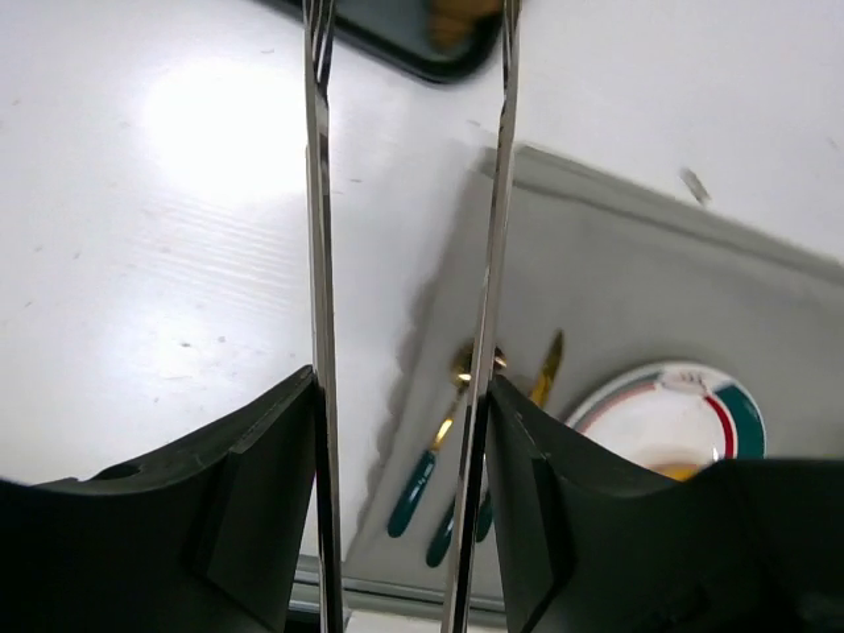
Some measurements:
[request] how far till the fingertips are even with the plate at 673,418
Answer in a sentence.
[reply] The gripper's remaining advance to be level with the plate at 673,418 is 13.3cm.
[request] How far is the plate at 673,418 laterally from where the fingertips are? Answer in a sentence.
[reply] The lateral shift required before the jaws line up with the plate at 673,418 is 21.8cm to the right.
